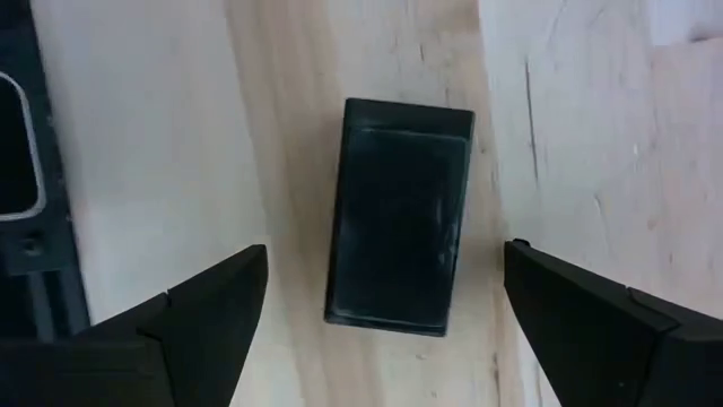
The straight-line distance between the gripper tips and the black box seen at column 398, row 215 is 1.9 cm.
